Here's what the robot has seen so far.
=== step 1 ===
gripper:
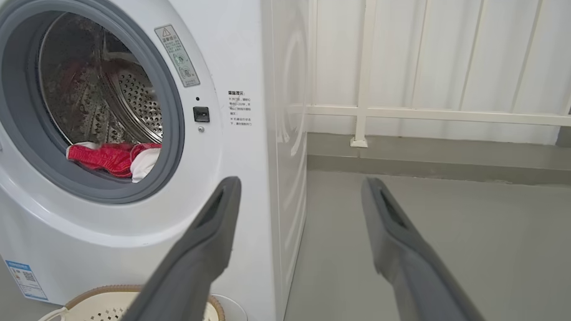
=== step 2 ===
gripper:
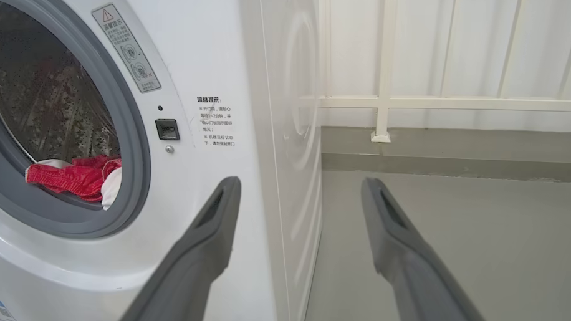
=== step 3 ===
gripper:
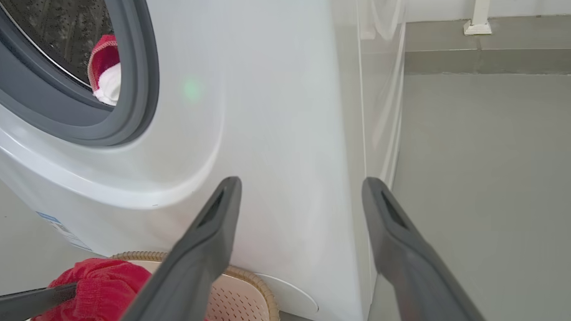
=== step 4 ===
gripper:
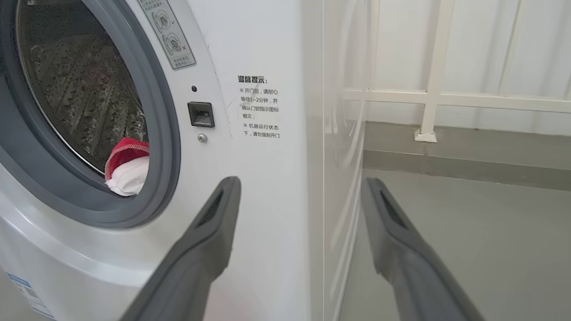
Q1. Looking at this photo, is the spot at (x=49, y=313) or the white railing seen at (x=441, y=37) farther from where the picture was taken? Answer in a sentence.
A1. Ranking the spot at (x=49, y=313) and the white railing seen at (x=441, y=37) by depth, the farther comes out as the white railing seen at (x=441, y=37).

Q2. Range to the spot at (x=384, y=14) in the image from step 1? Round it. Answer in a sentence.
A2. From the look of it, the spot at (x=384, y=14) in the image from step 1 is 43 inches from the camera.

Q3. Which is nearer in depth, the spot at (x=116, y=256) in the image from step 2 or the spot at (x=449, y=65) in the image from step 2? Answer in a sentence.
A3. Depth-wise, of the spot at (x=116, y=256) in the image from step 2 and the spot at (x=449, y=65) in the image from step 2, the nearer is the spot at (x=116, y=256) in the image from step 2.

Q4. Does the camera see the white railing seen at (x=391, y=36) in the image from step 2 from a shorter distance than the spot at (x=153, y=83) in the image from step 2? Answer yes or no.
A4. no

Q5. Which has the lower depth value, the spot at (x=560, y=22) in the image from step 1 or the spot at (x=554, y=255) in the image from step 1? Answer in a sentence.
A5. For the spot at (x=560, y=22) in the image from step 1 versus the spot at (x=554, y=255) in the image from step 1, closer to the camera is the spot at (x=554, y=255) in the image from step 1.

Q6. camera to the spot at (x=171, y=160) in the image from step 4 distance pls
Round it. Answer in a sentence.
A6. The distance from the camera to the spot at (x=171, y=160) in the image from step 4 is 11 inches.

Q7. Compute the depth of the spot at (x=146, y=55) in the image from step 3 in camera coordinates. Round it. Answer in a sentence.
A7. The spot at (x=146, y=55) in the image from step 3 has a depth from the camera of 8 inches.

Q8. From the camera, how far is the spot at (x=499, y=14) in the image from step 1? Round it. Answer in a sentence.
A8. The spot at (x=499, y=14) in the image from step 1 appears at a camera distance of 40 inches.

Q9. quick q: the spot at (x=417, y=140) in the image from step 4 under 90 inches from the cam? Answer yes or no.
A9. yes

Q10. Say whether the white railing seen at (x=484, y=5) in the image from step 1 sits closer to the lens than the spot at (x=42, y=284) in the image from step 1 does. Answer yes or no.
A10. no

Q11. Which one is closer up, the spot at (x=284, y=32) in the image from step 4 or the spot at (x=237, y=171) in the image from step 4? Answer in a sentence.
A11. Between the spot at (x=284, y=32) in the image from step 4 and the spot at (x=237, y=171) in the image from step 4, the lens is nearest to the spot at (x=284, y=32) in the image from step 4.

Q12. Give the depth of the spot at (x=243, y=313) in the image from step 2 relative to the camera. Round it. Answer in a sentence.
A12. From the look of it, the spot at (x=243, y=313) in the image from step 2 is 15 inches from the camera.

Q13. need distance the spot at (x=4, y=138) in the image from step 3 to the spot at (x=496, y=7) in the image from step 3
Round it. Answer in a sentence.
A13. The estimated distance from the spot at (x=496, y=7) in the image from step 3 to the spot at (x=4, y=138) in the image from step 3 is 47 inches.

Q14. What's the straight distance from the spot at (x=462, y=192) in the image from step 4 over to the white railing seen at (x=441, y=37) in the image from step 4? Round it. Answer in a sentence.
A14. Between the spot at (x=462, y=192) in the image from step 4 and the white railing seen at (x=441, y=37) in the image from step 4, the distance is 18 inches.

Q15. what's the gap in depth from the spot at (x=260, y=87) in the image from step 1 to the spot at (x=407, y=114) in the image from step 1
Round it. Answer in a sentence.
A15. How much farther the spot at (x=407, y=114) in the image from step 1 is than the spot at (x=260, y=87) in the image from step 1 from the camera: 32 inches.

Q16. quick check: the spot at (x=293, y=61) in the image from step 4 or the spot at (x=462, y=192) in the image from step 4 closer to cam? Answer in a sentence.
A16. Between the spot at (x=293, y=61) in the image from step 4 and the spot at (x=462, y=192) in the image from step 4, the one that comes first in depth is the spot at (x=293, y=61) in the image from step 4.

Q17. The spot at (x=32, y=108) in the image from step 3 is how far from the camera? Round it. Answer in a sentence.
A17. The camera is separated from the spot at (x=32, y=108) in the image from step 3 by 13 inches.

